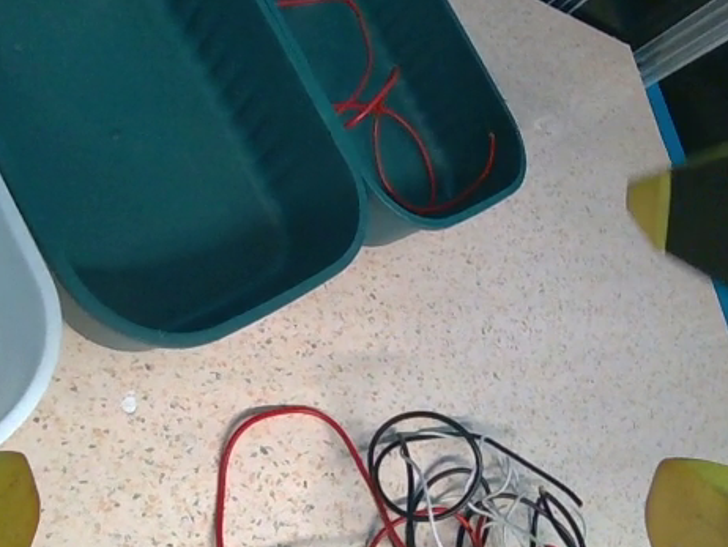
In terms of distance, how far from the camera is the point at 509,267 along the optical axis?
1.601ft

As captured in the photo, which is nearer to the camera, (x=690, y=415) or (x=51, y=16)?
(x=51, y=16)

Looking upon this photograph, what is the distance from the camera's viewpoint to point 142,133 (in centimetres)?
32.6

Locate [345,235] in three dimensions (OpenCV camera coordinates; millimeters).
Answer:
(-10, -19, 315)

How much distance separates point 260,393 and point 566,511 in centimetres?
23.6

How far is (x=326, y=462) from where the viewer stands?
332 mm

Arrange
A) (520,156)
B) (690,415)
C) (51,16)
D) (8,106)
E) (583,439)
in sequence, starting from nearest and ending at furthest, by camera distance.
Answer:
(8,106), (51,16), (520,156), (583,439), (690,415)

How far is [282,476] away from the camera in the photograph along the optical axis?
0.314m

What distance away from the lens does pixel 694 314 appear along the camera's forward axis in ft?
2.125

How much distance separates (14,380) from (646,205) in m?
0.254

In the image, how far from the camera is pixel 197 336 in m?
0.239

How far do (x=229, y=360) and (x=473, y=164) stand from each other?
0.780 ft

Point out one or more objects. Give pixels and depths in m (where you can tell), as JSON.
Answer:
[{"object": "table", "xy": [536, 330], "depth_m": 0.481}, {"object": "cables", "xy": [473, 539]}]

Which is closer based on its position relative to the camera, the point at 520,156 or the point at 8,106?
the point at 8,106

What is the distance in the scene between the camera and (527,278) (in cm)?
49.6

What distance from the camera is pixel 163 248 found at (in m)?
0.311

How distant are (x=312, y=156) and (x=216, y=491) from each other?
0.178 m

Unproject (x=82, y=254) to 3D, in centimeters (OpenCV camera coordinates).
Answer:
(-13.5, -0.9, 28.6)
